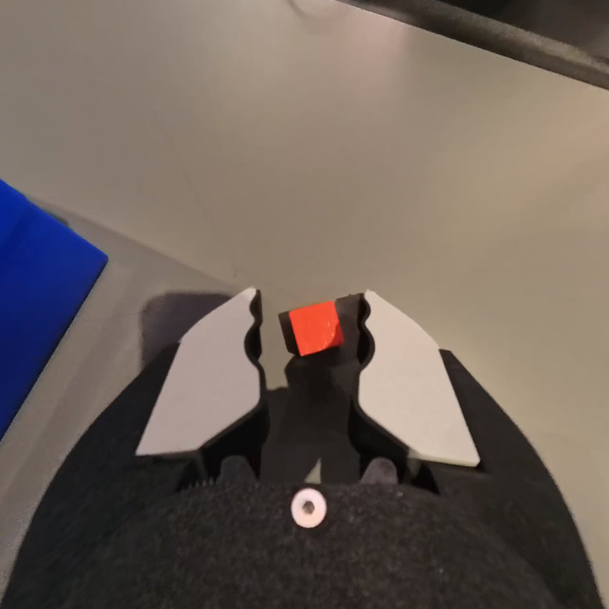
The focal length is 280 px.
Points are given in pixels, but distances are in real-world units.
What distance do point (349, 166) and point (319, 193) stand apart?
0.02m

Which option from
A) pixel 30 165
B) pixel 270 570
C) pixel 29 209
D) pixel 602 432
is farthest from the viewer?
pixel 30 165

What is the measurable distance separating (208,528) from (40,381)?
0.481 ft

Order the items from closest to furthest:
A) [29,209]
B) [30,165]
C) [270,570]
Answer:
[270,570], [29,209], [30,165]

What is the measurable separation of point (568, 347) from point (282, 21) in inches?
9.92

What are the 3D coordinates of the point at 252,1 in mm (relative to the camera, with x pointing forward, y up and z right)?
(187, 191, -32)

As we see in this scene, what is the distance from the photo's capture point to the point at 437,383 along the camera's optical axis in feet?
0.25

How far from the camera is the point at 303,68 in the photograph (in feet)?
0.58

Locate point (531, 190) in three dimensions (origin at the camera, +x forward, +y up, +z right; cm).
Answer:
(15.9, 6.4, 12.9)

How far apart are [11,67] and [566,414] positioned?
36.2 centimetres

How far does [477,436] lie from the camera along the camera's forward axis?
0.210ft

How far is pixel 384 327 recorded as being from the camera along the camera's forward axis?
10.0 cm

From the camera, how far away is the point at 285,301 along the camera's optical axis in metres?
0.15

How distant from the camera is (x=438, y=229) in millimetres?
154

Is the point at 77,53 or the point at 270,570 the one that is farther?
the point at 77,53

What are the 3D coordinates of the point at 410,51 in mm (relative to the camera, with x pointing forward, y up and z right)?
(178, 156, 66)

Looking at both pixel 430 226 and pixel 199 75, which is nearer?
pixel 430 226

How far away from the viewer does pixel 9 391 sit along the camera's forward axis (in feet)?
0.41

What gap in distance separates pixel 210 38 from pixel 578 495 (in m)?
0.32

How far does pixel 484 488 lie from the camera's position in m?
0.05

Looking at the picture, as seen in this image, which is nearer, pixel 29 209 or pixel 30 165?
pixel 29 209

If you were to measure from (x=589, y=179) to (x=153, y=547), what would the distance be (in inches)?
9.67

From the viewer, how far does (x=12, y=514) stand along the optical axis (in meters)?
0.13
